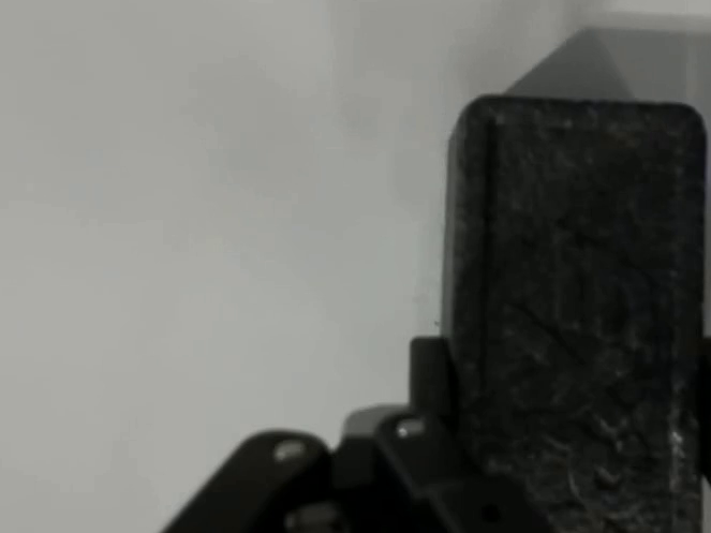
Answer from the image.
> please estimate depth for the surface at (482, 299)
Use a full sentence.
By my estimate, the surface at (482, 299) is 15 cm from the camera.
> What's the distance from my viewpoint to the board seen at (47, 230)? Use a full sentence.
By my estimate, the board seen at (47, 230) is 20 cm from the camera.
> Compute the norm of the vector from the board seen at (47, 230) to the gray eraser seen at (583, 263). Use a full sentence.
A string stretched from the board seen at (47, 230) to the gray eraser seen at (583, 263) would measure 13 cm.
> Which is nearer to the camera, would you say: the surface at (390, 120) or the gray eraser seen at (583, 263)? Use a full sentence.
In the comparison between the surface at (390, 120) and the gray eraser seen at (583, 263), the closer to the camera is the gray eraser seen at (583, 263).
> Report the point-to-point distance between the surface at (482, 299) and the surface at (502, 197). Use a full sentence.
As the crow flies, the surface at (482, 299) to the surface at (502, 197) is 2 cm.
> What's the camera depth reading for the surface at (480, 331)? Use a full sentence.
The estimated depth of the surface at (480, 331) from the camera is 15 cm.
